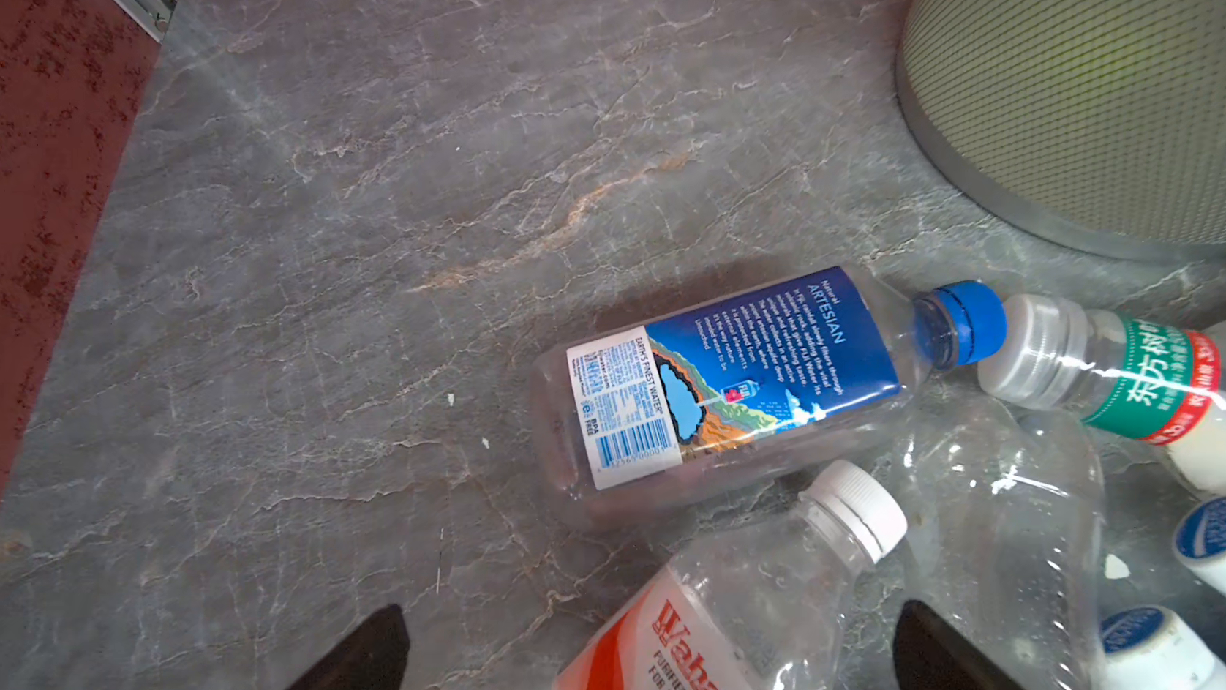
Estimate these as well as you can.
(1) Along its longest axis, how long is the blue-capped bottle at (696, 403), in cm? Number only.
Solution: 17.8
